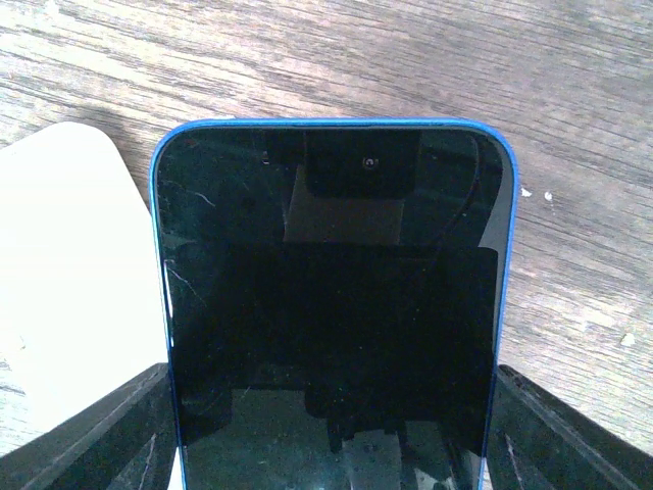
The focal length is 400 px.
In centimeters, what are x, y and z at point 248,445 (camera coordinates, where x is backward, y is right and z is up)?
(-8.9, -1.7, -4.5)

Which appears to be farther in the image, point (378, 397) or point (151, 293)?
point (151, 293)

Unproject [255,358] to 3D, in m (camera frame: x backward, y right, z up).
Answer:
(-0.084, -0.015, -0.024)

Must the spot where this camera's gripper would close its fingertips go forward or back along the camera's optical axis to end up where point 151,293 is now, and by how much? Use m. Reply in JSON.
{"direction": "forward", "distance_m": 0.066}

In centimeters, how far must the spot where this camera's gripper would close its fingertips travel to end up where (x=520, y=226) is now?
10.0

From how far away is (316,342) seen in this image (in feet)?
0.274

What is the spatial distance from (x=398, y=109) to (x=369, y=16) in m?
0.035

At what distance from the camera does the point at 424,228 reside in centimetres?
7.8

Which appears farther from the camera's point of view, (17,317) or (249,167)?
(17,317)

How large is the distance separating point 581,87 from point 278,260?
5.29 inches

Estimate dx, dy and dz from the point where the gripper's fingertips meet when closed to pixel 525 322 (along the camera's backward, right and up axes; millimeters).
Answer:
(-59, 77, 4)

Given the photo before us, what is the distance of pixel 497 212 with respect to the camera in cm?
7.7

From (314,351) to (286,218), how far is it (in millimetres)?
29

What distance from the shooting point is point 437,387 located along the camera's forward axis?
8.5 centimetres

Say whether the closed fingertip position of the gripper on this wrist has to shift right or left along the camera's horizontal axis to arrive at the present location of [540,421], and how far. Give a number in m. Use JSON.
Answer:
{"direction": "right", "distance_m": 0.037}

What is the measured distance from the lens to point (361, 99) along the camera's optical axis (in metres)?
0.148

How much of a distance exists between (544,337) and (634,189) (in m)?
0.064

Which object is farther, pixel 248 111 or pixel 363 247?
pixel 248 111

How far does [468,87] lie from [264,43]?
7.7 cm

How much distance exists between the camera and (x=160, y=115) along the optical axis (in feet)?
0.502

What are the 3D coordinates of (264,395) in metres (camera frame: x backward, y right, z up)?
(-0.086, -0.013, -0.033)

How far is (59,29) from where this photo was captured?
15.1cm

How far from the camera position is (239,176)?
3.01 inches

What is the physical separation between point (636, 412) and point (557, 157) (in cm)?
10.6

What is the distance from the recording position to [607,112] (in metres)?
0.143
